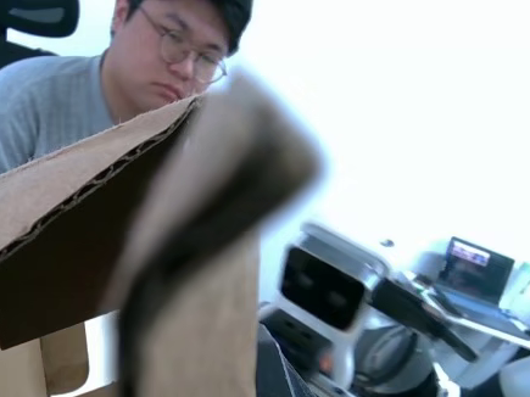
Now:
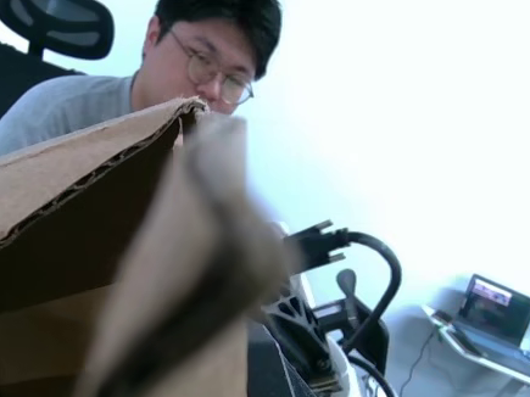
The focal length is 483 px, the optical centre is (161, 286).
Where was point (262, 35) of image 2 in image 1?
[234, 11]
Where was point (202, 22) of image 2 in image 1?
out of view
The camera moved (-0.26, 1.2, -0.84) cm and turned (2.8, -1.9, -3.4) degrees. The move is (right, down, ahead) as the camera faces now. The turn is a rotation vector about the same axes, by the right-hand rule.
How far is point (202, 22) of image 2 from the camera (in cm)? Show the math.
Same point in image 1: out of view, so can't triangulate
Depth by eye ≈ 73.9 cm
